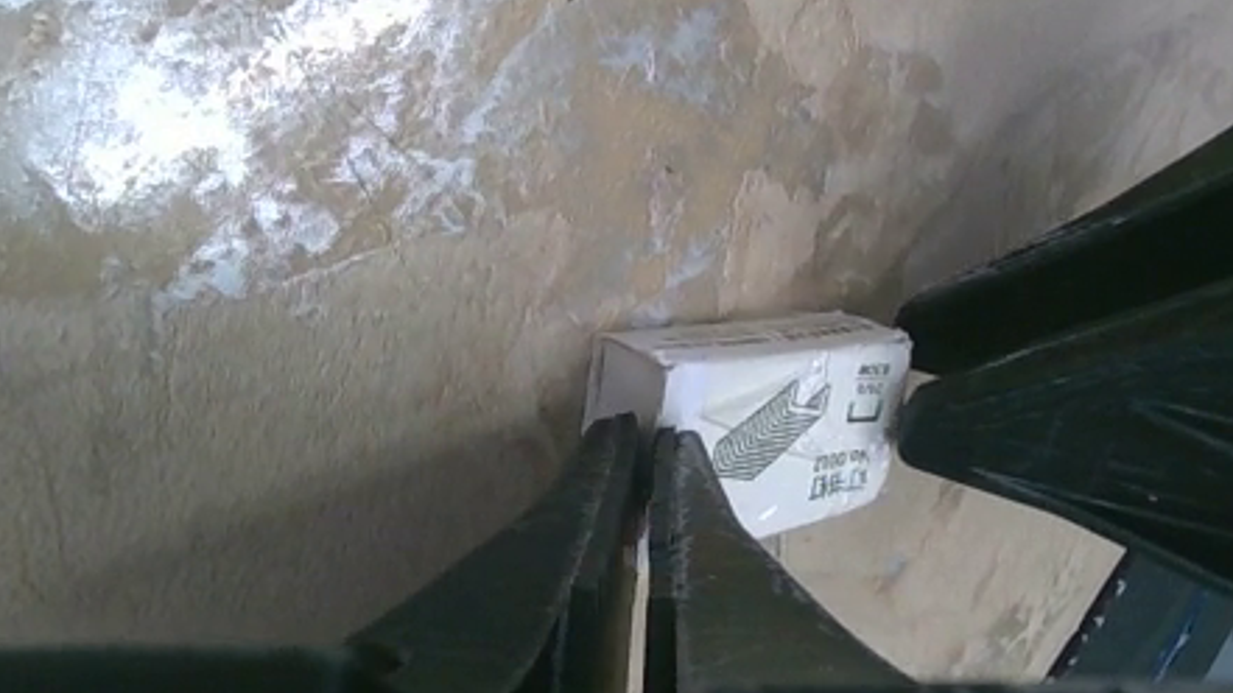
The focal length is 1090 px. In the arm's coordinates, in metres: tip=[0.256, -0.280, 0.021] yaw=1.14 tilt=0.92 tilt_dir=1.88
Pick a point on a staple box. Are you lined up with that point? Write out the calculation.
Staple box: pixel (778, 417)
Where the gripper would land if lowered straight down: (589, 423)
Error right in the image ~ 0.022 m
Error up in the image ~ -0.001 m
Image right, in the arm's axes = (cos(yaw), sin(yaw)) = (cos(1.14), sin(1.14)) = (0.418, 0.909)
Image up, in the arm's axes = (-sin(yaw), cos(yaw)) = (-0.909, 0.418)
Move = error right * image right + error up * image up = 0.022 * (0.418, 0.909) + (-0.001) * (-0.909, 0.418) = (0.010, 0.020) m
New position = tip + move = (0.256, -0.280) + (0.010, 0.020) = (0.266, -0.260) m
Length of the move = sqrt(0.010**2 + 0.020**2) = 0.022 m
Lined up (within 0.02 m)? 0.022 >= 0.02, so no
